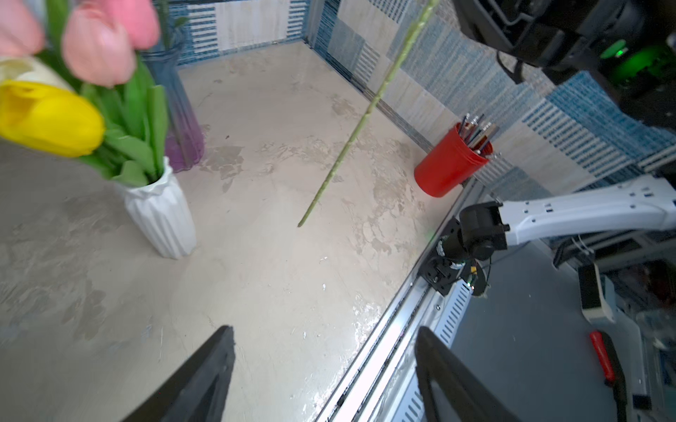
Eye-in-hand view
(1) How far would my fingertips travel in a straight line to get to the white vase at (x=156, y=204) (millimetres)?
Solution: The gap is 255mm.
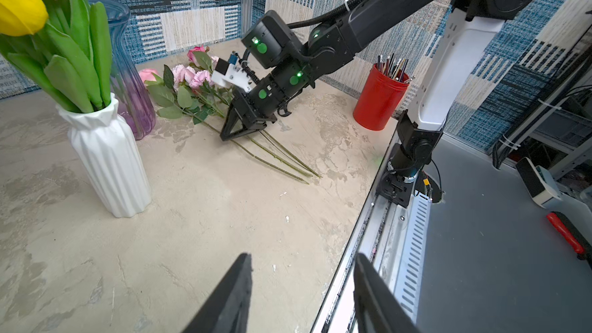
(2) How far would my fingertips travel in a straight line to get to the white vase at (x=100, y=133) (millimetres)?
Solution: The gap is 285mm.
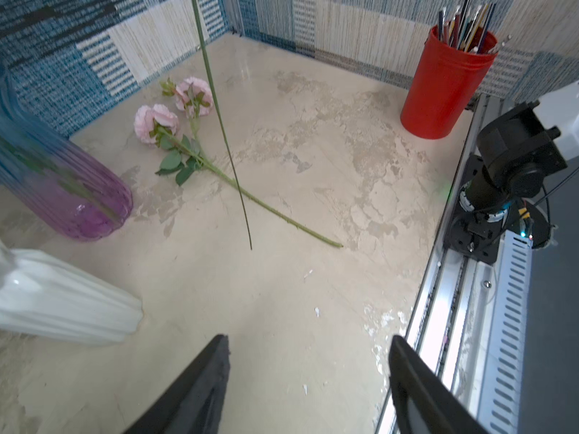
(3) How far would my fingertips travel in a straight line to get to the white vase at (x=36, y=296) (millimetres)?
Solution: The gap is 244mm.
